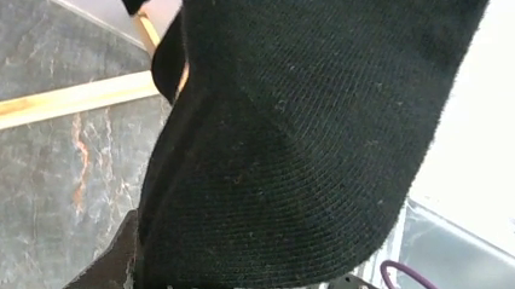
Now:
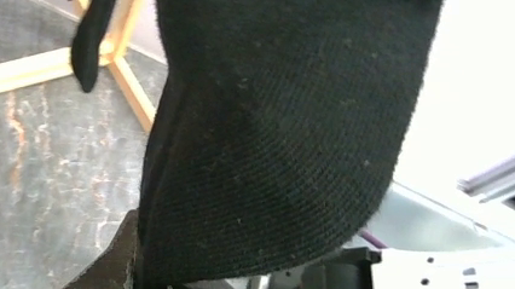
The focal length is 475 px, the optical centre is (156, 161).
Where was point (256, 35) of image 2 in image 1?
moved
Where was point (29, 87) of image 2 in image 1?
[95, 110]
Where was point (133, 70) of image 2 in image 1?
hidden
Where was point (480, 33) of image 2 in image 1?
out of view
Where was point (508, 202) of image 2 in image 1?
out of view
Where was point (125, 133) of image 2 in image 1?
hidden
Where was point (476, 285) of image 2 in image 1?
out of view
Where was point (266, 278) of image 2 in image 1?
out of view
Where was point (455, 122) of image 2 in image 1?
out of view
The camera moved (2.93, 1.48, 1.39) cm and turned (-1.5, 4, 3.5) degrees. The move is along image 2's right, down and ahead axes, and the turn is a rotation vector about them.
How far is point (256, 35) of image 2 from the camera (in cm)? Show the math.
Match in image 1: it moved, so can't triangulate
Estimated depth ≈ 9.8 cm
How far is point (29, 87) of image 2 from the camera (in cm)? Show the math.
Match in image 1: (95, 110)
Lens distortion: small
Corrected for the turn = (95, 110) rotated by (1.5, -4, -3.5) degrees = (57, 102)
Parallax in x = 57 − 29 = 28 px
Pixels from centre = 57 − 156 = -99 px
Depth = (focal length × move right − pixels from centre × move ahead) ÷ parallax = (475 × 2.93 − (-99) × 1.39) ÷ 28 = (1391.75 − (-137.61)) ÷ 28 = 1529.36 ÷ 28 = 54.6 cm
